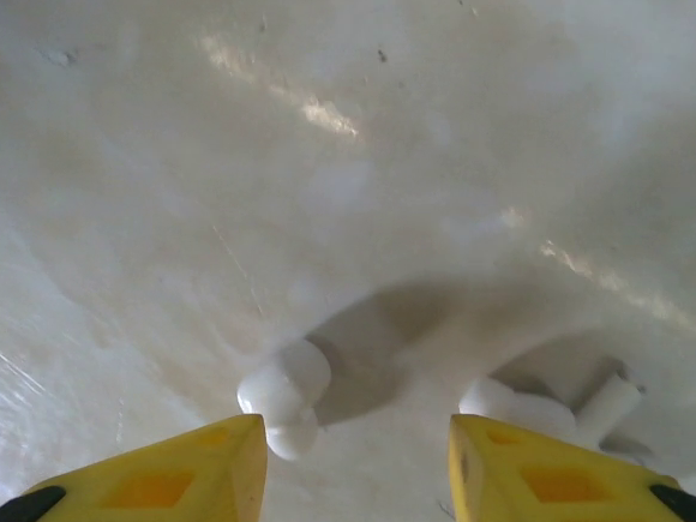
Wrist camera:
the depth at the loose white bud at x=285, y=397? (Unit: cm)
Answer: Roughly 10.9 cm.
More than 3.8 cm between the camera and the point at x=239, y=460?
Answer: Yes
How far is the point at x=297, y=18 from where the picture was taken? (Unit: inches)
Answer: Somewhere near 3.7 in.
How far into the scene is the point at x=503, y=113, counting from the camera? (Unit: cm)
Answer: That's 9.2 cm.
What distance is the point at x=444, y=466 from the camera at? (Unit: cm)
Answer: Close to 11.0 cm.
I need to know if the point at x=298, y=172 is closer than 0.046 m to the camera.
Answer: No
